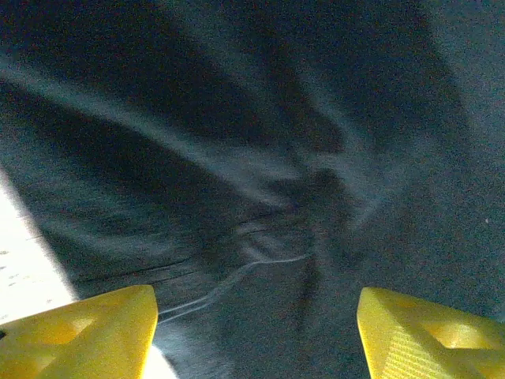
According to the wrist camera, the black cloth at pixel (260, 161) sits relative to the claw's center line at 2.5 cm up.
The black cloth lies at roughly 12.8 cm from the camera.
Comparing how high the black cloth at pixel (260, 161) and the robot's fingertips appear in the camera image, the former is higher.
